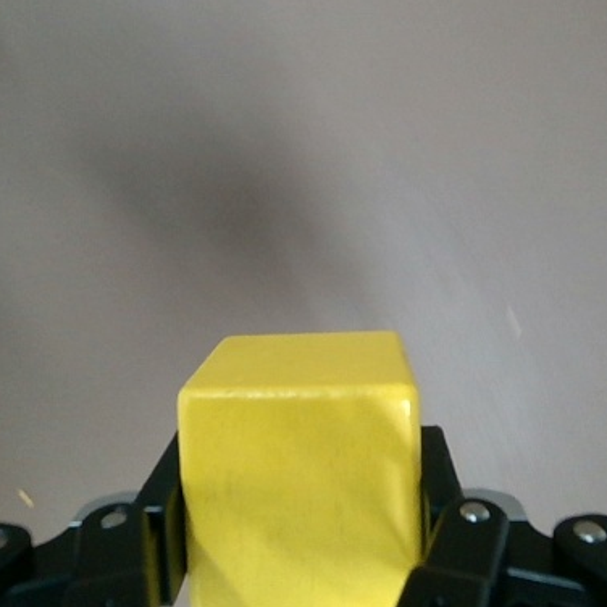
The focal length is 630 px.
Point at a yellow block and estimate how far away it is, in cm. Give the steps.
Position in the image: (299, 426)
Edges: (180, 475), (418, 472)
Size in pixels = √((418 - 180)² + (475 - 472)²) = 238 px
Actual size ≈ 5.0 cm
Distance from the camera = focal length · actual size / size in pixels = 630 · 5.0 / 238 = 13.2 cm
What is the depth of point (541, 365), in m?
0.334
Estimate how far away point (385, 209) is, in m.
0.331
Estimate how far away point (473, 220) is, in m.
0.332
